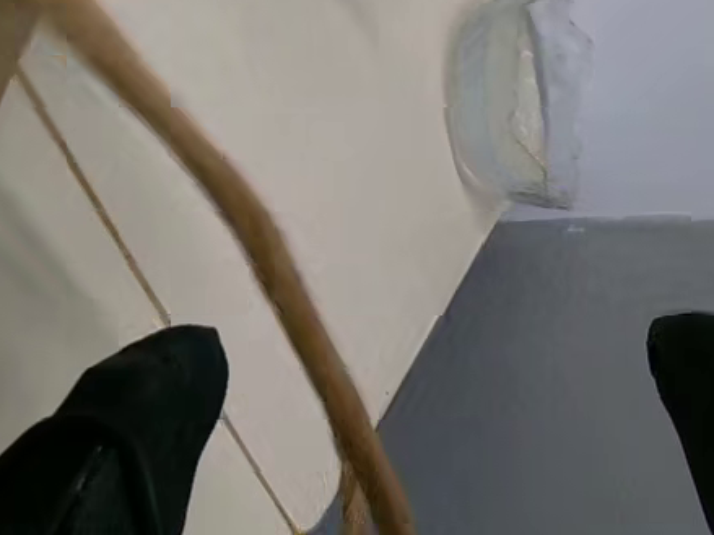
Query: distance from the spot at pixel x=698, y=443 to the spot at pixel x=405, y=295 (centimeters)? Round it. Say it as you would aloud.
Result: Thirty-five centimetres.
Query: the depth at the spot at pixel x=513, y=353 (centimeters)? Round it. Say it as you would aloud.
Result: Fifty-two centimetres.
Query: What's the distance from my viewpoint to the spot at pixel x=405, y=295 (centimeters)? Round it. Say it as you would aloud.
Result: Forty-four centimetres.
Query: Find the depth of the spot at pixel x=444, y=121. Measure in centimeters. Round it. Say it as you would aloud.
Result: Forty-seven centimetres.
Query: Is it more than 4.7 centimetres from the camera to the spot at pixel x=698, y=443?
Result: Yes.
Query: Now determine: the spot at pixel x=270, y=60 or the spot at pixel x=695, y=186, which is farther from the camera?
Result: The spot at pixel x=695, y=186.
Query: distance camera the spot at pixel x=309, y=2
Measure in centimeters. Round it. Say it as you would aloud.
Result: Thirty-two centimetres.
